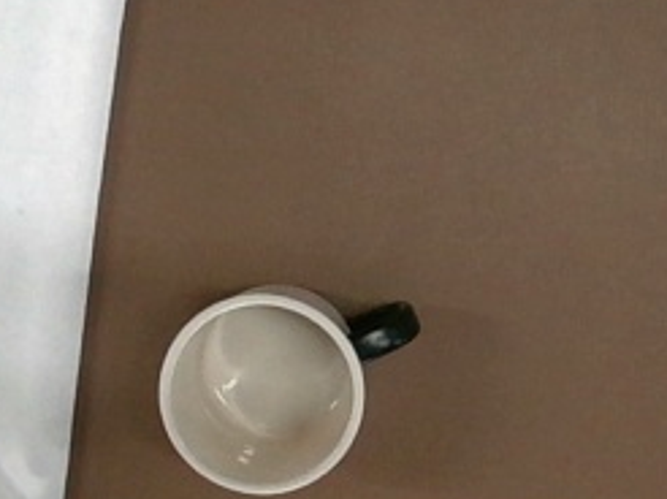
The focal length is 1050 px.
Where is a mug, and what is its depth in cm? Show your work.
Pixel: (261, 372)
Edges: (212, 478), (318, 298)
Apparent size = sqrt((318 - 212)^2 + (478 - 298)^2) = 209 px
Actual size: about 10.2 cm
Depth = focal length * actual size / apparent size = 1050 * 10.2 / 209 = 51.2 cm
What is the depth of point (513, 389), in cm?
57.3
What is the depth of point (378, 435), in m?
0.58
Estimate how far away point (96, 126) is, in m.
0.55
